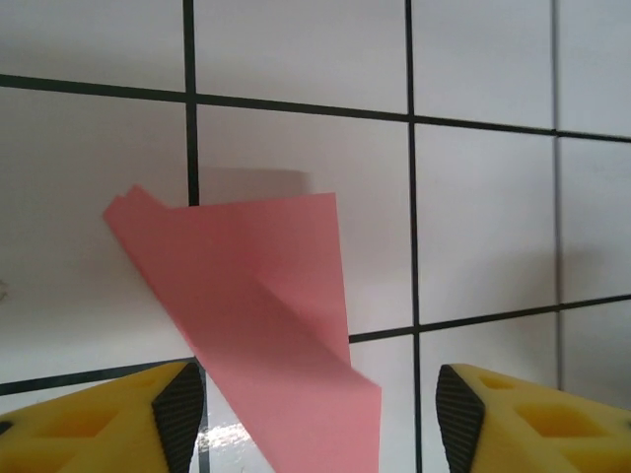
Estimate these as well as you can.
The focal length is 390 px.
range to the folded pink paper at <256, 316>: 15.2 cm
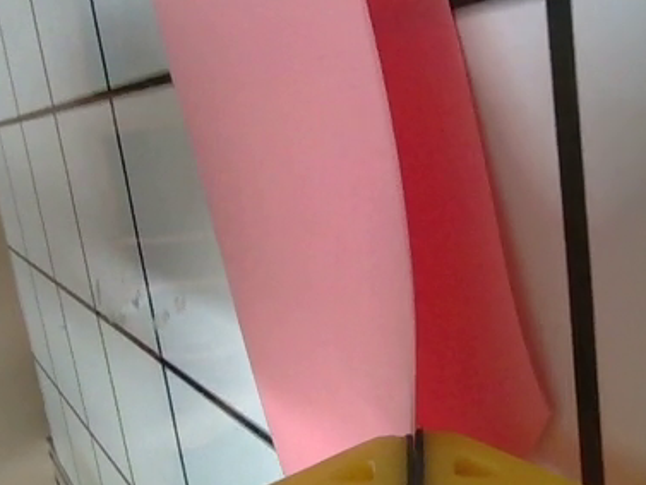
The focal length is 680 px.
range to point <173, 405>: 26.6 cm
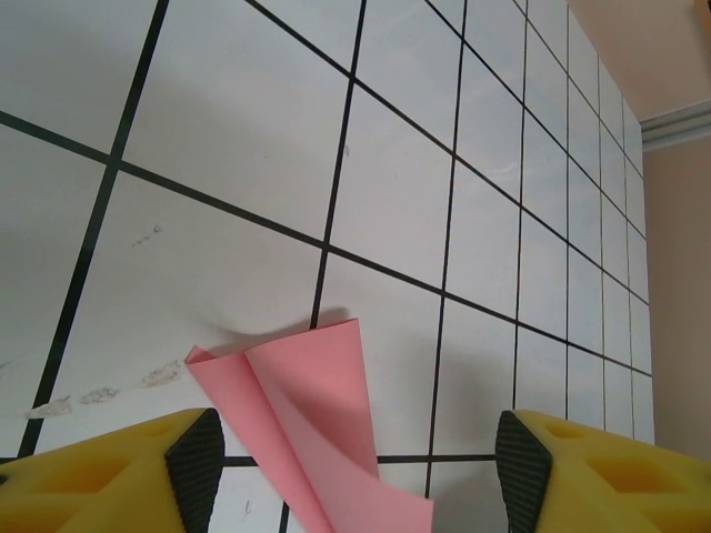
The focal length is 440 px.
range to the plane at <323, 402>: 20.8 cm
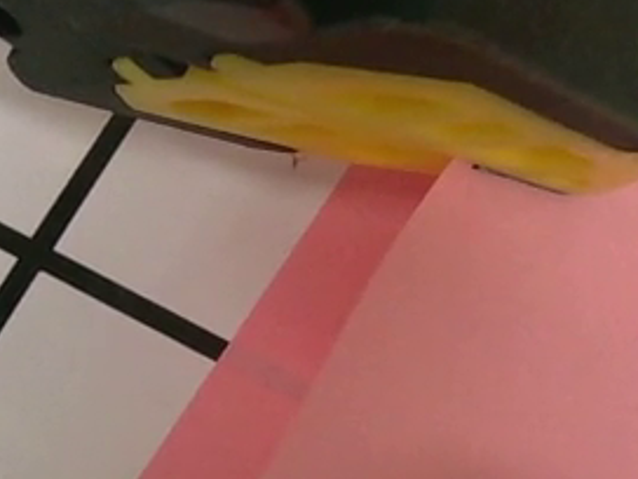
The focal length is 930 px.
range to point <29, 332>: 13.6 cm
